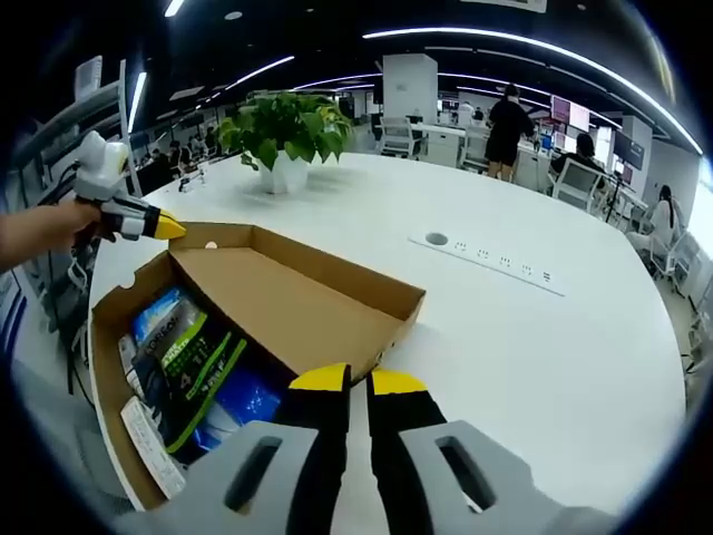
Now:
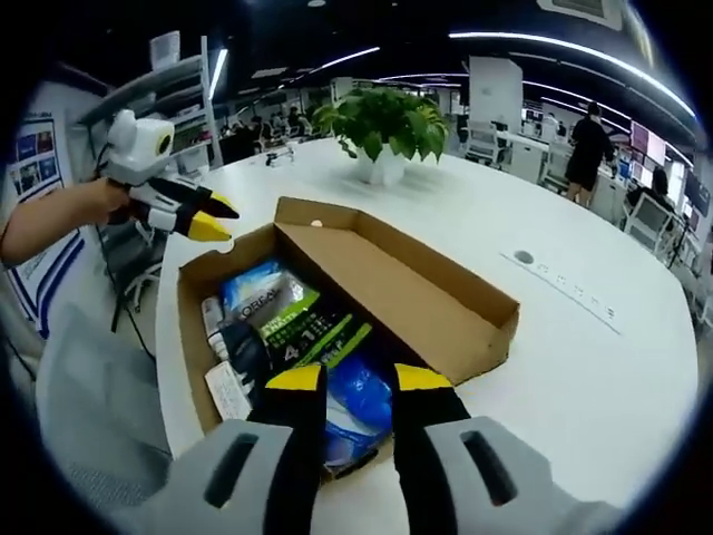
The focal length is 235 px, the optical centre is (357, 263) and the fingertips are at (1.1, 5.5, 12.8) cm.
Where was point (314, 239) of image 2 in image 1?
[203, 262]
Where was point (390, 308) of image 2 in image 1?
[272, 321]
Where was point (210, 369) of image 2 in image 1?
[123, 407]
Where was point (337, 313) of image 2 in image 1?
[220, 334]
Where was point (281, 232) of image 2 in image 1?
[174, 259]
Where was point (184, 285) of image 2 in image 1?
[97, 326]
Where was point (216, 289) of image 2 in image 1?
[129, 326]
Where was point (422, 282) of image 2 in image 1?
[318, 288]
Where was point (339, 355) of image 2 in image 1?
[220, 377]
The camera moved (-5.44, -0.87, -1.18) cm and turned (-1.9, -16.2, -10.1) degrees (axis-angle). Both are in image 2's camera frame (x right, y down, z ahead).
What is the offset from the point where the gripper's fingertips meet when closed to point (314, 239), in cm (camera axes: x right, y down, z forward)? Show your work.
Same point in image 1: (203, 262)
Lens distortion: too large to triangulate
Depth by eye ≈ 30.0 cm
Right of the camera = (x - centre x) · depth / focal length = (314 - 357) · 30.0 / 235 = -5.5 cm
Down from the camera = (y - centre y) · depth / focal length = (239 - 263) · 30.0 / 235 = -3.1 cm
Offset = (right, down, depth) - fingertips = (-5.5, -3.1, 30.0) - (1.1, 5.5, 12.8) = (-6.6, -8.6, 17.2) cm
Would the fingertips close on that exact spot? no
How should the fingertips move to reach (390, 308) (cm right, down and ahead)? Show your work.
Same point in image 1: (272, 321)
Lens distortion: too large to triangulate
Depth by eye ≈ 19.7 cm
Right of the camera = (x - centre x) · depth / focal length = (390 - 357) · 19.7 / 235 = 2.8 cm
Down from the camera = (y - centre y) · depth / focal length = (308 - 263) · 19.7 / 235 = 3.8 cm
Offset = (right, down, depth) - fingertips = (2.8, 3.8, 19.7) - (1.1, 5.5, 12.8) = (1.7, -1.7, 6.9) cm
Would the fingertips close on that exact spot? no
